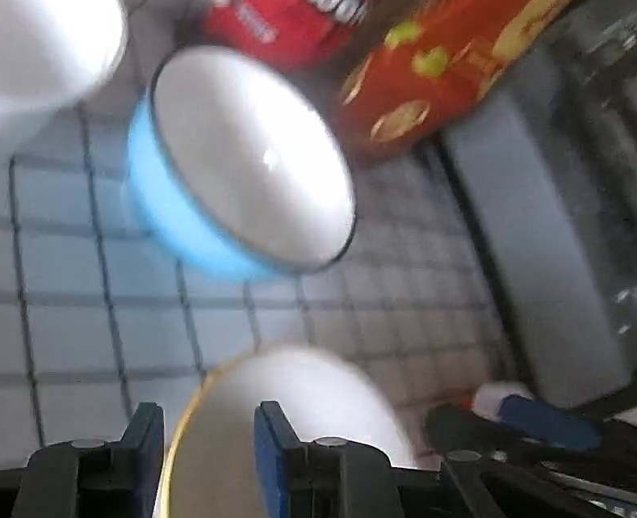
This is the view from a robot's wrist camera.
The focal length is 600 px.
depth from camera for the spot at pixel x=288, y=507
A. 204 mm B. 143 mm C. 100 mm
C
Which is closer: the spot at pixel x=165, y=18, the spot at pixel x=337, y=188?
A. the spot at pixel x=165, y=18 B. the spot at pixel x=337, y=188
B
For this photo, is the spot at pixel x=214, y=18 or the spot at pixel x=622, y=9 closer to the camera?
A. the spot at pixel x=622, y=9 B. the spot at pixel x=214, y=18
B
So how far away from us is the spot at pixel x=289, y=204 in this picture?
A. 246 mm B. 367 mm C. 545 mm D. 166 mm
B
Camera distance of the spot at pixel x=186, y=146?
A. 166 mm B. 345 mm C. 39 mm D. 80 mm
B
